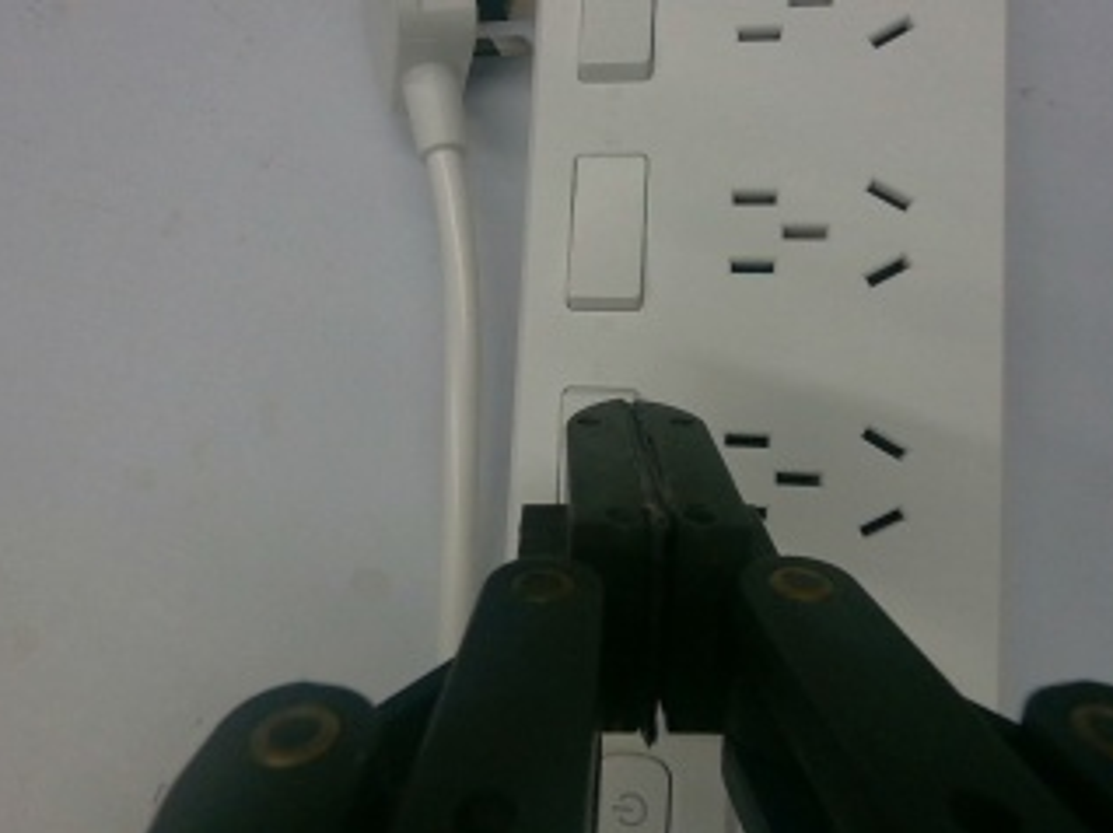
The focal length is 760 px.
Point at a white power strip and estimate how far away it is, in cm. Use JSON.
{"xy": [761, 285], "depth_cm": 13.2}
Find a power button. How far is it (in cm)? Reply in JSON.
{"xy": [631, 775], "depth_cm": 11.4}
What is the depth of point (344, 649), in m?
0.166
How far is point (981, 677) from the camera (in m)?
0.122
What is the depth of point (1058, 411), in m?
0.145
